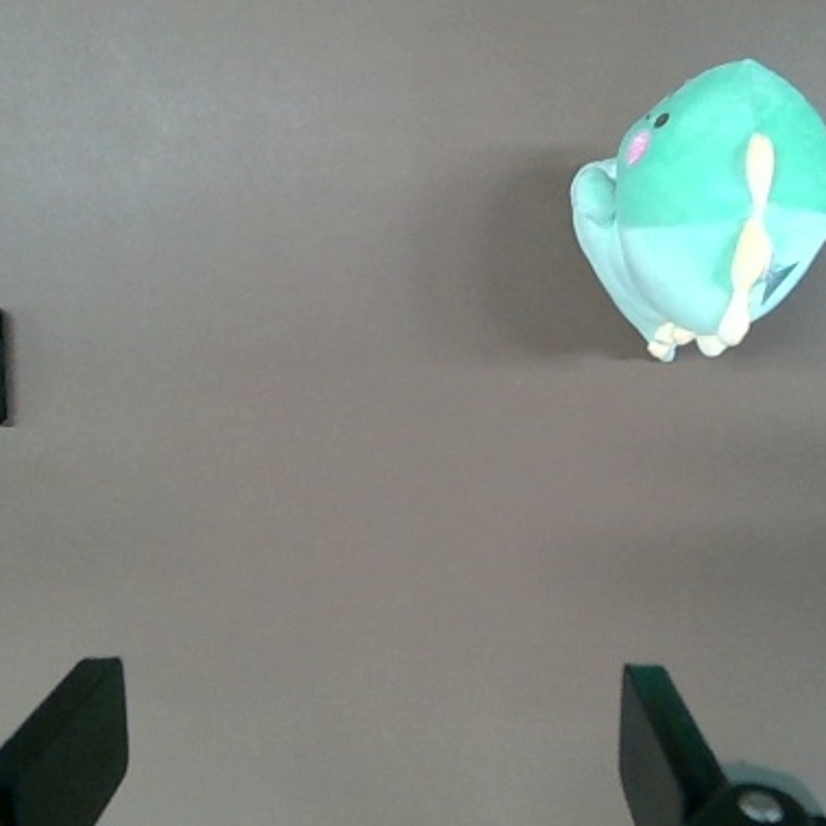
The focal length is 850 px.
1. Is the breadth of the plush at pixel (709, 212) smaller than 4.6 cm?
nope
